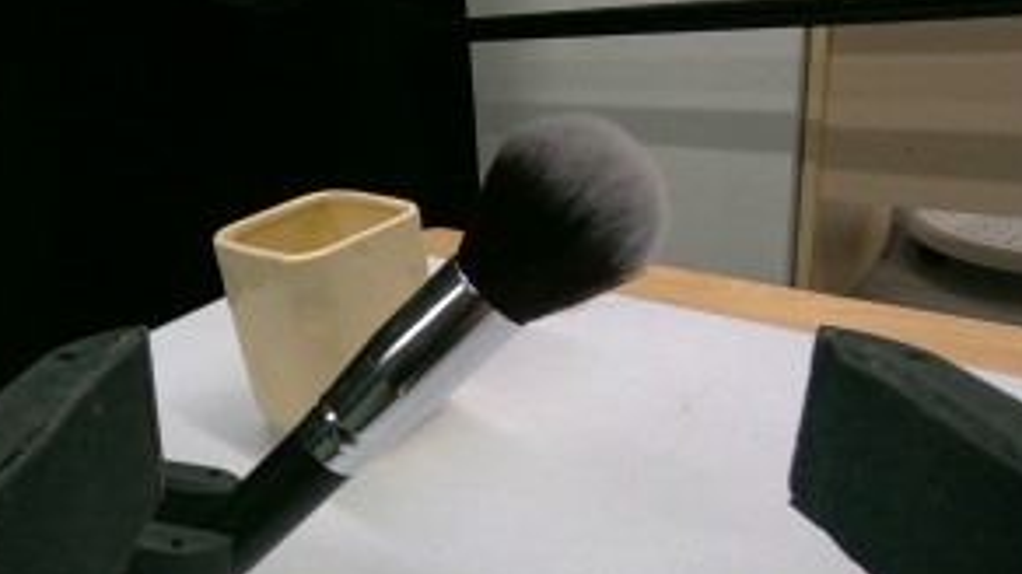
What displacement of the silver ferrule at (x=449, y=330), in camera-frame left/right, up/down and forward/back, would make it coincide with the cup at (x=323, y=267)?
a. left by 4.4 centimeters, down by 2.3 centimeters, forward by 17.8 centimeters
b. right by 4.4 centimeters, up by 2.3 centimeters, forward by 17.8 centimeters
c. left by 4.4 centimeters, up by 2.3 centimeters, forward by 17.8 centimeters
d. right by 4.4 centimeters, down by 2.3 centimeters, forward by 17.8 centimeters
c

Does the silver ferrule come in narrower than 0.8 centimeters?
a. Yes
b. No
b

